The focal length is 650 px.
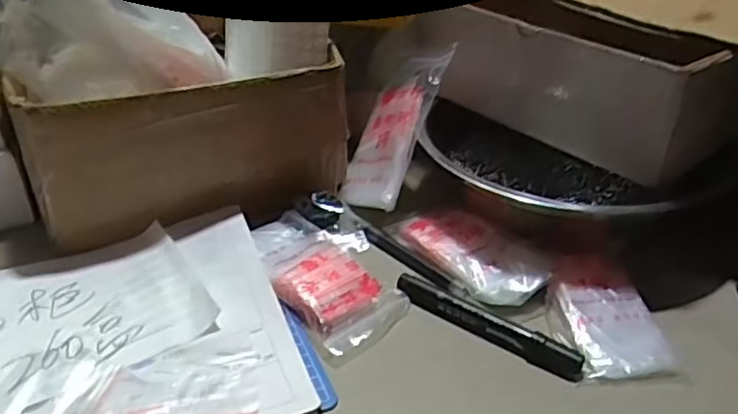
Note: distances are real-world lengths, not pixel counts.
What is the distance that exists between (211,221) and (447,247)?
18.7cm

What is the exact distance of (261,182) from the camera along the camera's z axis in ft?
1.78

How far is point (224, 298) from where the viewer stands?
1.461ft

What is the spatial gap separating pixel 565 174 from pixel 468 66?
14.2 centimetres

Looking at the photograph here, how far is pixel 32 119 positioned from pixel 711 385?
18.86 inches

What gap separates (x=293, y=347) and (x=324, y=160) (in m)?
0.20

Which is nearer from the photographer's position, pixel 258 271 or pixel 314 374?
pixel 314 374

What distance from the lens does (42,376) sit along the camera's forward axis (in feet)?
1.28

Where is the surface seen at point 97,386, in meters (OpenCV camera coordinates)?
(-0.162, 0.107, 0.384)

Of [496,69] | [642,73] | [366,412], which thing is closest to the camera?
[366,412]

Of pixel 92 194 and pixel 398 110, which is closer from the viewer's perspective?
pixel 92 194

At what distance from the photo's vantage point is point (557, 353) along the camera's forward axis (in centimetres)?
40.0

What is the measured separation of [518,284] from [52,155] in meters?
0.34

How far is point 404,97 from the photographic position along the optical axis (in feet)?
1.83

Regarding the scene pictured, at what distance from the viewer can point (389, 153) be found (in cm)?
53.8

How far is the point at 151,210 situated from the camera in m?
0.50

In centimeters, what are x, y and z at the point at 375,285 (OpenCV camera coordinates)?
(0.4, 5.6, 45.6)

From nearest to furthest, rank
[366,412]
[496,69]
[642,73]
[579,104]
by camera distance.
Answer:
[366,412] → [642,73] → [579,104] → [496,69]

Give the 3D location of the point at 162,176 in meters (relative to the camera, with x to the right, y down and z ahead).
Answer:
(-0.158, -0.023, 0.492)

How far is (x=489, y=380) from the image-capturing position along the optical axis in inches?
15.48

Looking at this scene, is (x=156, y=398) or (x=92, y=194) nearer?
(x=156, y=398)

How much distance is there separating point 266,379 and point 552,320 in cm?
19.5

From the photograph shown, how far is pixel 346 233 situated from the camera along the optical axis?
1.724 feet
